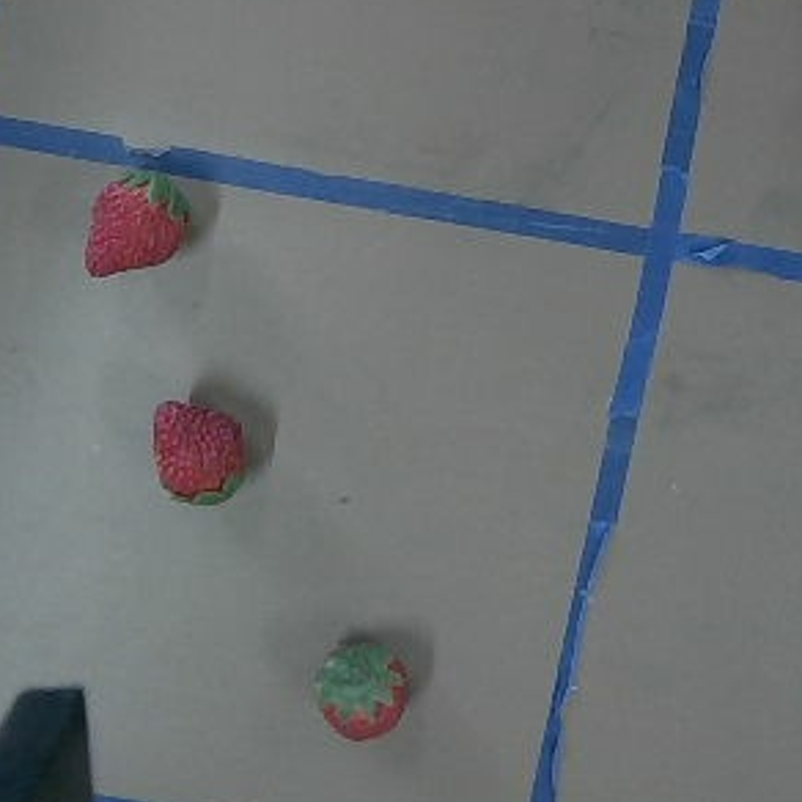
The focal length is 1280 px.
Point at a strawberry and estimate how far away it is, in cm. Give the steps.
Pixel: (138, 207)
Edge pixels: (92, 223), (188, 223)
Apparent size = 188 - 92 = 96 px
Real size ~ 3.1 cm
Depth = focal length * real size / apparent size = 1280 * 3.1 / 96 = 41.3 cm
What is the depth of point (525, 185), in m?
0.440
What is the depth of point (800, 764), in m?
0.464
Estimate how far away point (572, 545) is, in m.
0.454
